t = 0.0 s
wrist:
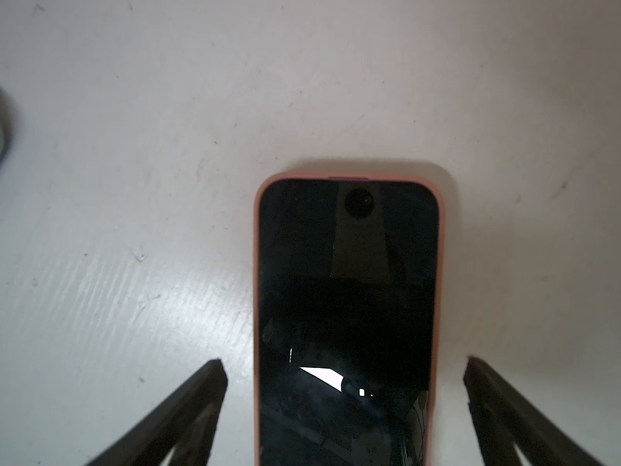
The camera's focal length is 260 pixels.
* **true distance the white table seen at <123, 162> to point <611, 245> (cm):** 21.0
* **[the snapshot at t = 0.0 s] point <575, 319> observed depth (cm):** 10.0
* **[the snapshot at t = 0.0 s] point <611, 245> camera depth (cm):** 9.6
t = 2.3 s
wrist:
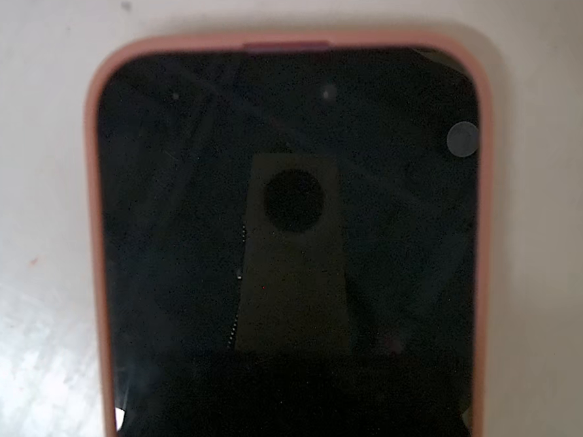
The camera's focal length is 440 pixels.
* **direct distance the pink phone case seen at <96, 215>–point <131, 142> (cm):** 1.5
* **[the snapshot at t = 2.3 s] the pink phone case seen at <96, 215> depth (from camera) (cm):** 8.6
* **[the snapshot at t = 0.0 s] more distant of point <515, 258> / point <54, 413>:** point <54, 413>
